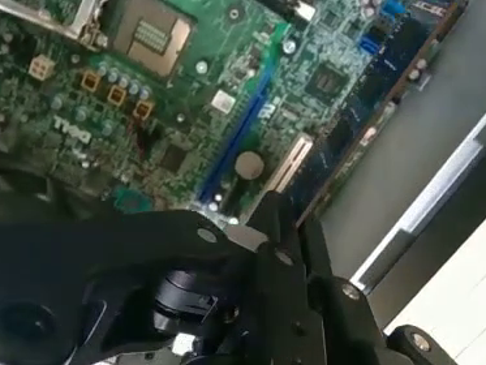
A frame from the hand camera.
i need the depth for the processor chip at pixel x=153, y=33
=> 32.1 centimeters
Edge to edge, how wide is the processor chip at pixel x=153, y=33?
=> 4.1 centimeters
